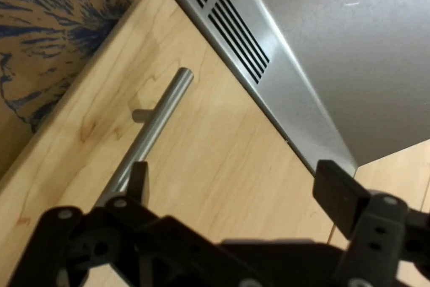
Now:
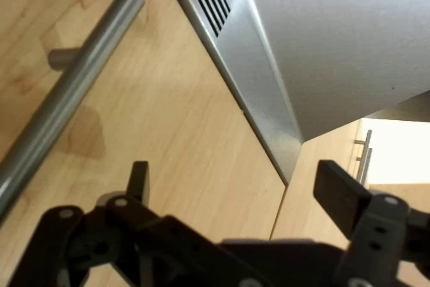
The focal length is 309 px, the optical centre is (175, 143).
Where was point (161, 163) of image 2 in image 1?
[211, 186]
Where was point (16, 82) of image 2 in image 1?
[114, 132]
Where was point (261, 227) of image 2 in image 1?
hidden
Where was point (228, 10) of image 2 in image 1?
[267, 61]
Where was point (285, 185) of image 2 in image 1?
hidden
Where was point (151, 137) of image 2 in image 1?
[203, 165]
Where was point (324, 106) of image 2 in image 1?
[373, 133]
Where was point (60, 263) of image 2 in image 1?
on the gripper
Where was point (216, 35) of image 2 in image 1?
[256, 82]
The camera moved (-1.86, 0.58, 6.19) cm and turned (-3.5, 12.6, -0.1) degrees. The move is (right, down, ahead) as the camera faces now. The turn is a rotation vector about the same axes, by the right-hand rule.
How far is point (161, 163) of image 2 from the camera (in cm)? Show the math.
Match in image 1: (211, 186)
Lens distortion: small
Without the rotation = (211, 186) rotated by (3.5, -12.6, 0.1) degrees = (143, 167)
Parallax in x = 143 − 161 = -18 px
Pixels from centre = 143 − 175 = -32 px
Depth = (focal length × move right − pixels from centre × move ahead) / parallax = (309 × (-1.86) − (-32) × 6.19) / (-18) = (-574.74 − (-198.08)) / (-18) = -376.66 / (-18) = 20.9 cm
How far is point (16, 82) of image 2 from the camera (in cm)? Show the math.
Match in image 1: (114, 132)
Lens distortion: small
Without the rotation = (114, 132) rotated by (3.5, -12.6, 0.1) degrees = (39, 111)
Parallax in y = 111 − 82 = 29 px
Pixels from centre = 111 − 143 = -32 px
Depth = (focal length × move down − pixels from centre × move ahead) / parallax = (309 × 0.58 − (-32) × 6.19) / 29 = (179.22 − (-198.08)) / 29 = 377.3 / 29 = 13.0 cm
